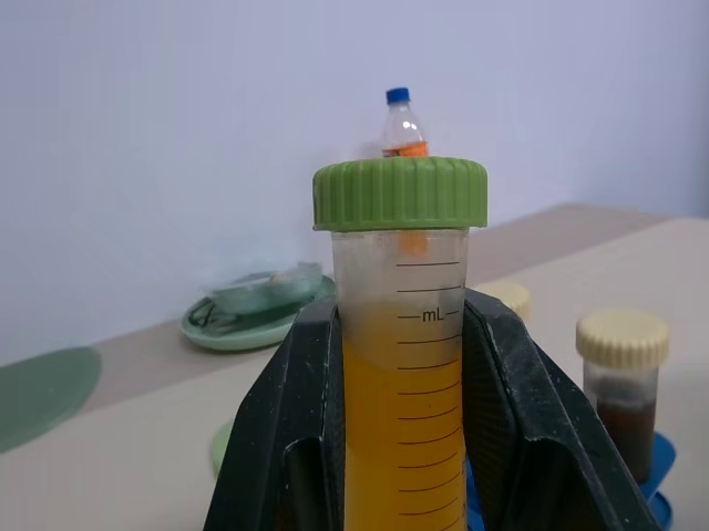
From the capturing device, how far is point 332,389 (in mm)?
70

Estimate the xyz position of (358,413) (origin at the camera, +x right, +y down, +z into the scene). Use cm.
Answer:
(0.1, 2.9, 8.7)

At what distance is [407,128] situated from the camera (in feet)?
1.85

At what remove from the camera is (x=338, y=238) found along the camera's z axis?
0.277 feet

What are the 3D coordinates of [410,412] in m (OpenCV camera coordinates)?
(0.011, 0.028, 0.083)

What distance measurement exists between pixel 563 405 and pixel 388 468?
0.04 m

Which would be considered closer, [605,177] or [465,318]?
[465,318]

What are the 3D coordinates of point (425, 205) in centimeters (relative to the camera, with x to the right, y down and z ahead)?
(1.2, -1.1, 7.4)

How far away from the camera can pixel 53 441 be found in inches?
14.79

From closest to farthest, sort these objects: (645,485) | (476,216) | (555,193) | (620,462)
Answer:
(620,462)
(476,216)
(645,485)
(555,193)

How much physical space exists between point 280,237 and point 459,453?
0.56 metres

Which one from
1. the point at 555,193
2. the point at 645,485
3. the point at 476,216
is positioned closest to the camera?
the point at 476,216

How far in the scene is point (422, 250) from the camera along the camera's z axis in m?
0.08

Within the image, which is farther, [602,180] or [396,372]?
[602,180]

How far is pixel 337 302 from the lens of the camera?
9.1 cm

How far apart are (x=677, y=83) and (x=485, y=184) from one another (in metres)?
1.03

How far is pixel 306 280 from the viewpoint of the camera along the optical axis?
522mm

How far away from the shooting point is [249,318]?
0.51 m

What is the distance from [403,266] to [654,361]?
0.470 feet

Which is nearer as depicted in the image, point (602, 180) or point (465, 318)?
point (465, 318)

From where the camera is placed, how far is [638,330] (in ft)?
0.57

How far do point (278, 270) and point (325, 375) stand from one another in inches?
23.03

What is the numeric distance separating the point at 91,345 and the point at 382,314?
60.4cm
